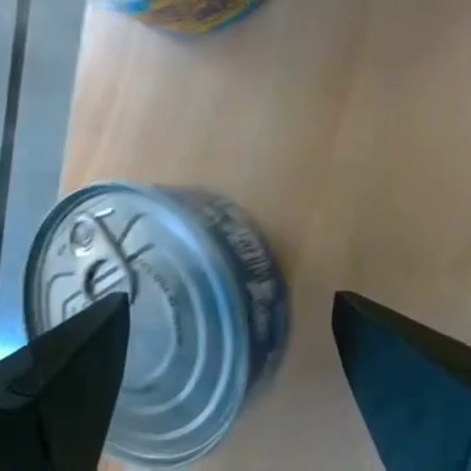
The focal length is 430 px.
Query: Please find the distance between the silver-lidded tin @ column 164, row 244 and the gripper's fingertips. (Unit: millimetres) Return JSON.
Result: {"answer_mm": 27}
